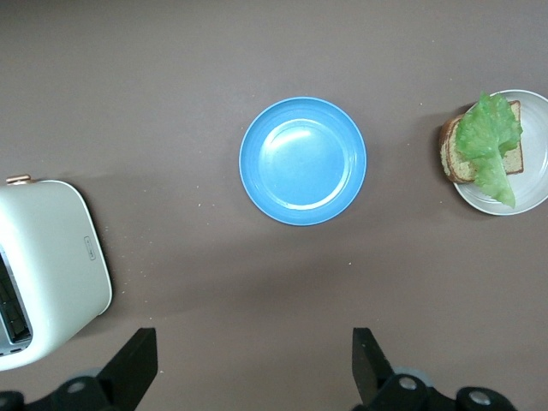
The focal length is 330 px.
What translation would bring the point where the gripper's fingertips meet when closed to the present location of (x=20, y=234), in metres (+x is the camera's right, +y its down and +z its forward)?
(-0.289, -0.033, 0.220)

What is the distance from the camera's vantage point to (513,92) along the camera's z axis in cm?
51.7

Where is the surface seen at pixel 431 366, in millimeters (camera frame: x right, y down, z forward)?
(277, 283, 590)

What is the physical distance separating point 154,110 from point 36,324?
33.4cm

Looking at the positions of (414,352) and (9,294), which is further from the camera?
(414,352)

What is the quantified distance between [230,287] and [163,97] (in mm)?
327

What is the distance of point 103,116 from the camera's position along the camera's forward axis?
521 mm

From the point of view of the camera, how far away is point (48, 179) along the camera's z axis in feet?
1.739

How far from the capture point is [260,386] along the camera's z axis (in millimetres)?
586

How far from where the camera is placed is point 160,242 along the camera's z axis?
0.549 meters

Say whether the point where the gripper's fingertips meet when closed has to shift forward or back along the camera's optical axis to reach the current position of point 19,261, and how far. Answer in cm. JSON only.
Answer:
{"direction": "forward", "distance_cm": 21.8}

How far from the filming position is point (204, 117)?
525 millimetres

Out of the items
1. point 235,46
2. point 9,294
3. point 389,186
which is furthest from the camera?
point 389,186

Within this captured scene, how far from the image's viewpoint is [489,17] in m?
0.517

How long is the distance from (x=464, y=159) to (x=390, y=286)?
236 mm

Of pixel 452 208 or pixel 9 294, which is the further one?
pixel 452 208

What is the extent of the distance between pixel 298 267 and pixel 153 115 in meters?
0.340

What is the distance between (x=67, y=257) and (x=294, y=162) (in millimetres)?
351

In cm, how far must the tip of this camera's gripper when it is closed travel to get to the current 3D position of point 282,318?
42.6

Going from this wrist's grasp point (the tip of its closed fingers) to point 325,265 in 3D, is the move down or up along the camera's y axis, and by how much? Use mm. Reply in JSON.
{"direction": "down", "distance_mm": 34}

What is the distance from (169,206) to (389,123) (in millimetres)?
382

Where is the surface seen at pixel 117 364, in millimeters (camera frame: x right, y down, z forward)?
(-57, 55, 117)

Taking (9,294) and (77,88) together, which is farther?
(77,88)

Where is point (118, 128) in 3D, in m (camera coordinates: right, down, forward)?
(-0.251, -0.129, 0.523)

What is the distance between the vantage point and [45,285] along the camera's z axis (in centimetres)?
40.0

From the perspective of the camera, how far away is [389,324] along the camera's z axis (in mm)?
578

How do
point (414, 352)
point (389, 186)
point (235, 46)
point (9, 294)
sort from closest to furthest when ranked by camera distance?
1. point (9, 294)
2. point (235, 46)
3. point (389, 186)
4. point (414, 352)
